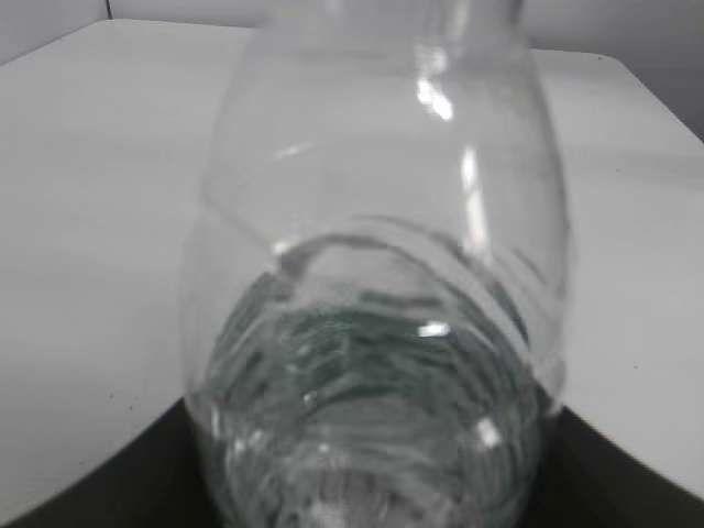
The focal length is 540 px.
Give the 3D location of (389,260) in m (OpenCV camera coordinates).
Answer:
(0.020, 0.007, 0.286)

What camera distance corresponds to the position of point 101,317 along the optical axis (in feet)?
0.789

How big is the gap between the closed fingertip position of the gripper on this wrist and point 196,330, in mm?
140

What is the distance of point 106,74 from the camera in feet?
1.593

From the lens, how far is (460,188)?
0.355 m

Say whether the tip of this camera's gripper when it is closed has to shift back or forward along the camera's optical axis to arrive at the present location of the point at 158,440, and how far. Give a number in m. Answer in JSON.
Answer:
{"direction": "back", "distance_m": 0.032}

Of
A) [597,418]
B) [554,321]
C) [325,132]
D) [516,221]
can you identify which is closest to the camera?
[597,418]

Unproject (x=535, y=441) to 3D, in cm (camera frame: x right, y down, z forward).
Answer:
(3.1, 3.3, 9.2)

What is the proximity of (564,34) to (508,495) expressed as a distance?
65.1 centimetres

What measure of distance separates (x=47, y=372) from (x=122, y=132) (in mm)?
227

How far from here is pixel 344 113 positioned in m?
0.435

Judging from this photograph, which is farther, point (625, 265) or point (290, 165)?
point (290, 165)

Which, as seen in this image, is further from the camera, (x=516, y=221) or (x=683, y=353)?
(x=516, y=221)

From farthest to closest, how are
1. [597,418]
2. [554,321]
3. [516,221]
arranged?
[516,221] > [554,321] > [597,418]

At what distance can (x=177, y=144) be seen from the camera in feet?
1.262

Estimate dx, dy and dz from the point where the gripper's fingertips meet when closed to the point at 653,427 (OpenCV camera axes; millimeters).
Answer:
(110, 32, 84)

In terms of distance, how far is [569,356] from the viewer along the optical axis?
0.234 m

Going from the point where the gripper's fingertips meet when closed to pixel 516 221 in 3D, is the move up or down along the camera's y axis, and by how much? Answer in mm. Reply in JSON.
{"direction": "up", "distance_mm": 50}

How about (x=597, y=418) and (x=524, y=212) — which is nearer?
(x=597, y=418)

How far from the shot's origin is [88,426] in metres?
0.195

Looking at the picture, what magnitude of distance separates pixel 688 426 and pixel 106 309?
0.797 feet

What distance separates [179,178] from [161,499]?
0.962ft

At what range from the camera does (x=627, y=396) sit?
8.51 inches

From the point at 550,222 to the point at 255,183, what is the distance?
184 mm

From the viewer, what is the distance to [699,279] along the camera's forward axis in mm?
282

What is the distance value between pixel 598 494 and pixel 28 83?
20.56 inches

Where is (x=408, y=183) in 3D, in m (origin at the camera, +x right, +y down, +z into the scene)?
(0.037, -0.041, 0.356)
